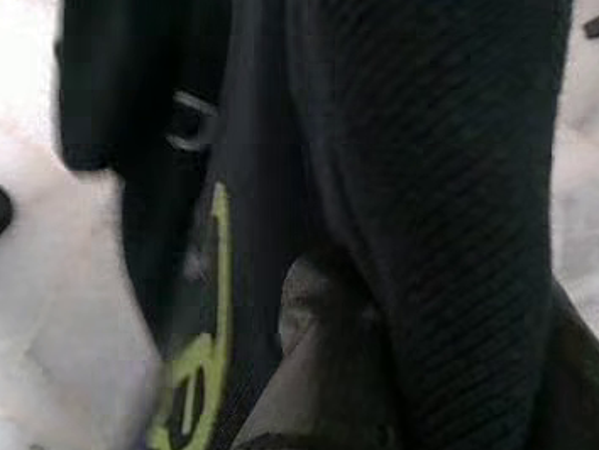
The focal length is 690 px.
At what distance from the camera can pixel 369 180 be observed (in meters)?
0.063

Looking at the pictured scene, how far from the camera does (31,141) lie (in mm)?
746

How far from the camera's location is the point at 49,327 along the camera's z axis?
700 millimetres

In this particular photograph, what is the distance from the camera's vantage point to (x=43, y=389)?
2.244 feet

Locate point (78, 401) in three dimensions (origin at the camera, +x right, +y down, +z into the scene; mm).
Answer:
(-221, 177, 686)

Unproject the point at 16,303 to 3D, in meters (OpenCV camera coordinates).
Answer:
(-0.289, 0.080, 0.700)

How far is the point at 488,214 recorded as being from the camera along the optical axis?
0.058 meters

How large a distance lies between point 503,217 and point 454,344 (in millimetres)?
12

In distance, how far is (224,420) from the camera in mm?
121

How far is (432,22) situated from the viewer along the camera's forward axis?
5.8cm

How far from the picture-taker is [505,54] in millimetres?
58

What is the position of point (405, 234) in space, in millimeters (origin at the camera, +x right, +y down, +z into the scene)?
(9, 1, 61)

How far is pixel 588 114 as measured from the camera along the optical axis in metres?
0.882
